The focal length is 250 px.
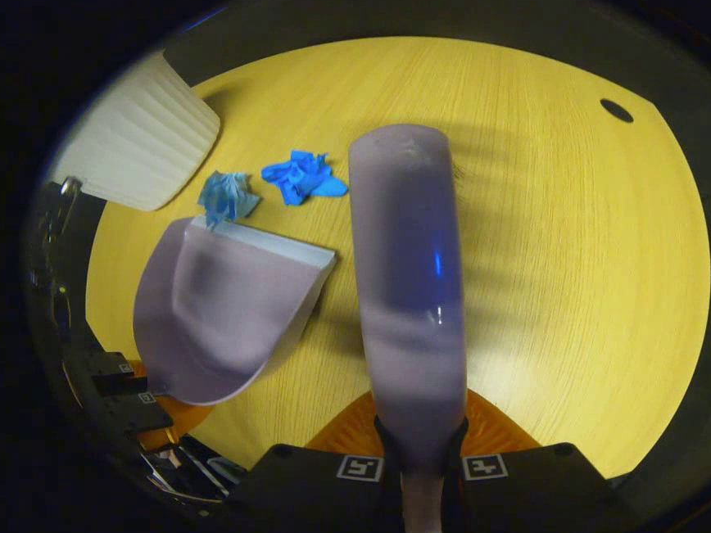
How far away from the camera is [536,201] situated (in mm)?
182

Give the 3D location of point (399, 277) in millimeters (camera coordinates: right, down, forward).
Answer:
(15, 4, 83)

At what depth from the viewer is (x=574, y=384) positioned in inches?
5.32

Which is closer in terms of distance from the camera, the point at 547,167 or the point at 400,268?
the point at 400,268

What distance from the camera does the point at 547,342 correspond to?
6.20 inches

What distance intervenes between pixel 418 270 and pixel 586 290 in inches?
7.82

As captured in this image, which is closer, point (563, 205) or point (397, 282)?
point (397, 282)

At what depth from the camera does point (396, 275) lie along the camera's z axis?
0.273ft

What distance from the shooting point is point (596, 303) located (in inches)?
5.60

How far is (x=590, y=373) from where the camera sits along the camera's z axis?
0.129 metres

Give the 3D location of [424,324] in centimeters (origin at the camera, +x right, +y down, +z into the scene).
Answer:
(2.3, 2.3, 8.1)

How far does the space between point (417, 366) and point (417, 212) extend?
0.062m

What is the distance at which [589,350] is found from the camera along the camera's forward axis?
0.136m

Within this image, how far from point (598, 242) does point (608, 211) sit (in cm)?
5.3

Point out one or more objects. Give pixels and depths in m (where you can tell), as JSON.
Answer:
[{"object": "dustpan", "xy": [224, 309]}, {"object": "bin", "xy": [134, 145]}, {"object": "broom", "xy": [408, 292], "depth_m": 0.082}]

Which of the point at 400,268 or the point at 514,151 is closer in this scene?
the point at 400,268

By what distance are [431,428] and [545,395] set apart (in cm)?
16.7

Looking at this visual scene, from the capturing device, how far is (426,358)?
0.265 ft
